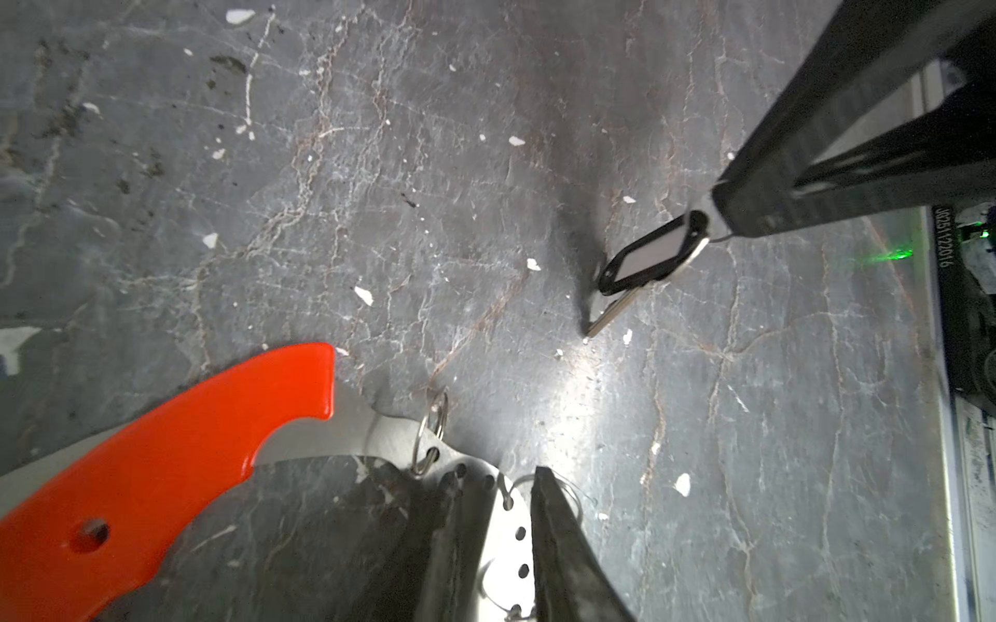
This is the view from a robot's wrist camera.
Looking at the image, does the bright red curved plastic segment at pixel (88,536) sit to the right of the end effector? -> nope
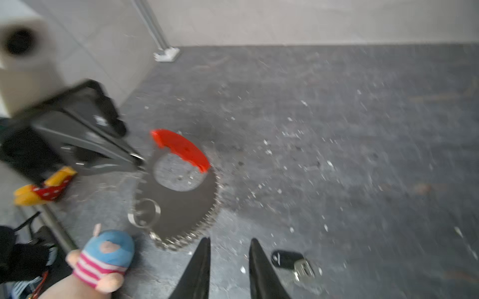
Looking at the image, does the red plastic segment at pixel (167,138) sit to the right of the end effector? -> nope
